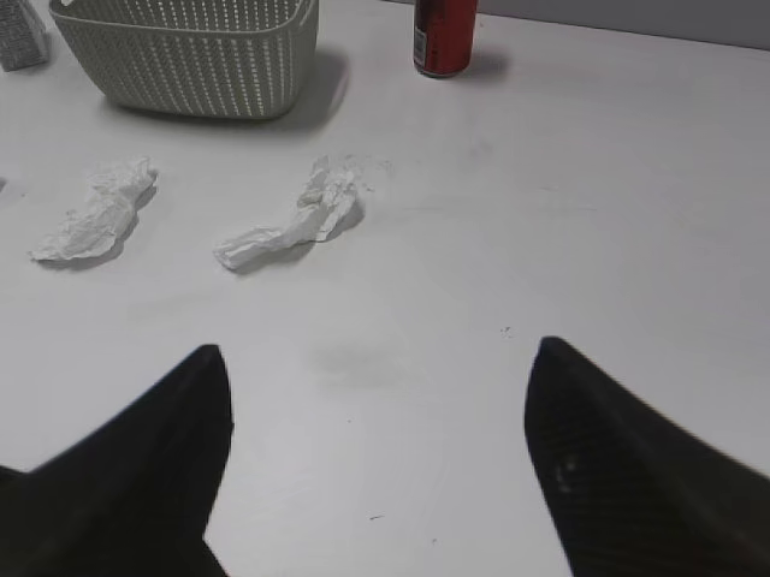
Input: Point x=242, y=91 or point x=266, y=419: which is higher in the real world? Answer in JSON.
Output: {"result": "point x=242, y=91"}
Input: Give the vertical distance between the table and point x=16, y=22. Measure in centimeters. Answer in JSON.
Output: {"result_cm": 4.9}
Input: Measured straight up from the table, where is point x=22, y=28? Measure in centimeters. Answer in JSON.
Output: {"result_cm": 4.2}
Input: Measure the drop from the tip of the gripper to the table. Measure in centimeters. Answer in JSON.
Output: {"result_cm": 21.4}
